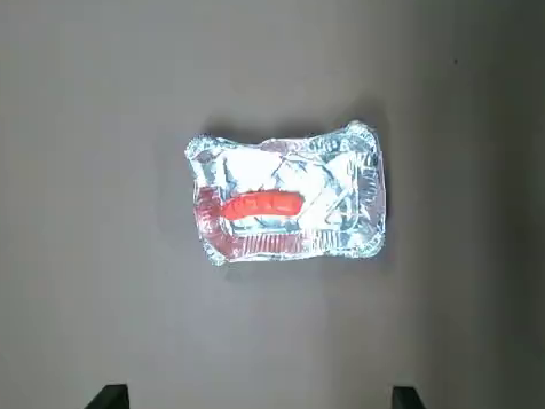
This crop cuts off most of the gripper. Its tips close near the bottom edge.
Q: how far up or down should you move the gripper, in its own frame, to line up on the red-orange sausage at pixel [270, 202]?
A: 5.8 centimetres up
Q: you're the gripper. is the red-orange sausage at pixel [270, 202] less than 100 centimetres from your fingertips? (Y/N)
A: Y
